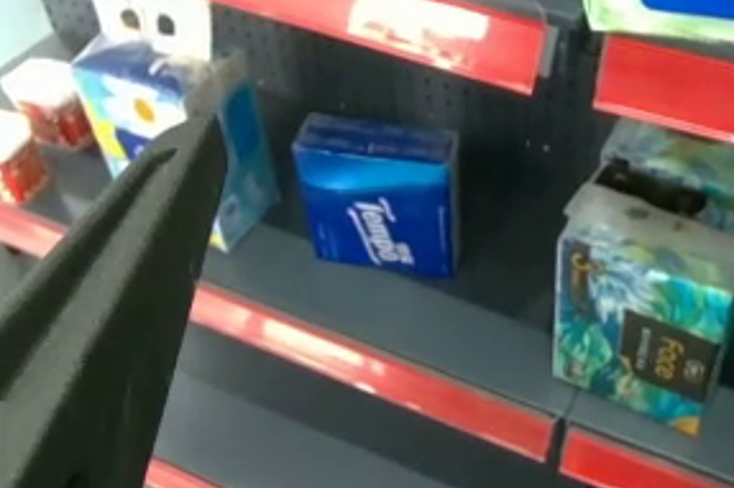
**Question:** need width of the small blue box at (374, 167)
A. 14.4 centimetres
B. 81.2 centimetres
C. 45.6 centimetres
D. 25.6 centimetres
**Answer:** A

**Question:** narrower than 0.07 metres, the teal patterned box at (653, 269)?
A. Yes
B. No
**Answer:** B

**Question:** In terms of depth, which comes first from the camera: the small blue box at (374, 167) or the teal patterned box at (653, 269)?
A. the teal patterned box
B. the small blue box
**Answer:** A

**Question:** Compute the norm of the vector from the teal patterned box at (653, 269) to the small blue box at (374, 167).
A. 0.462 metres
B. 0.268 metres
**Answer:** B

